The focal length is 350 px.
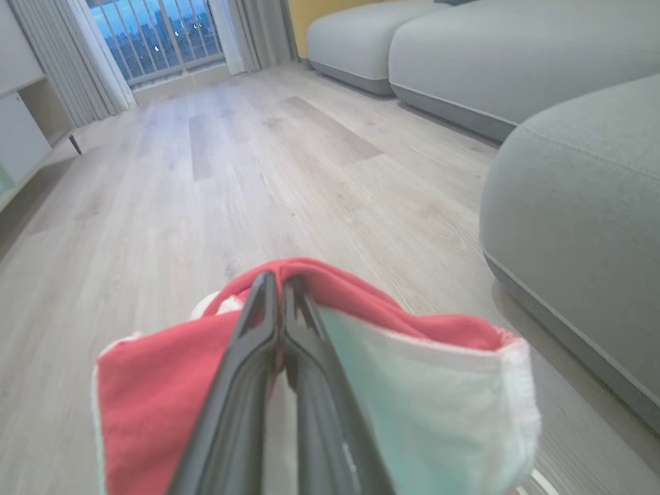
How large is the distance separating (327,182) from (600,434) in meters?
0.923

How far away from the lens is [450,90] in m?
1.257

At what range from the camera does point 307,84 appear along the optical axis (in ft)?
7.856

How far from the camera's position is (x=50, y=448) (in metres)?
0.577

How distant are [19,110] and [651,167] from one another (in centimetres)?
217.4

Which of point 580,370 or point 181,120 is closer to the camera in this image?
point 580,370

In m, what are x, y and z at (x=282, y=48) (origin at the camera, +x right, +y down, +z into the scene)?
(-0.447, -1.886, 3.219)

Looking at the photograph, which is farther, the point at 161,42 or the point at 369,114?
the point at 161,42

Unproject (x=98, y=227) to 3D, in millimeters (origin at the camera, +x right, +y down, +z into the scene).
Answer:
(-880, -75, 1235)

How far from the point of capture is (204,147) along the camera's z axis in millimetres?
1744

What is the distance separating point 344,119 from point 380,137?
0.325 m

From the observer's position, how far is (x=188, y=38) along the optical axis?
10.151ft

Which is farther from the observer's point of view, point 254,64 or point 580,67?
point 254,64

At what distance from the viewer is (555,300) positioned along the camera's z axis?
0.509 metres

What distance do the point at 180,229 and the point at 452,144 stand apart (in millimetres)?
979

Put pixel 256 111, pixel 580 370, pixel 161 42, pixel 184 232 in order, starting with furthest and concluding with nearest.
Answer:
pixel 161 42, pixel 256 111, pixel 184 232, pixel 580 370

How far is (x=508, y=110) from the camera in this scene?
41.40 inches

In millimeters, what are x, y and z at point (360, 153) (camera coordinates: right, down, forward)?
(110, -358, 1341)

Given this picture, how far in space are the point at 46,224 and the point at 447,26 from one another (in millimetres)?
1742

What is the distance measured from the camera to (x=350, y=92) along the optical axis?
2.012 m

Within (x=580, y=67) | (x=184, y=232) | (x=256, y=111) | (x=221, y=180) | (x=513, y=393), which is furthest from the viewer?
(x=256, y=111)

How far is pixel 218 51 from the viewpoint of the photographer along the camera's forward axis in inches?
128.08

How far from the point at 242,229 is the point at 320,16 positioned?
6.974 feet
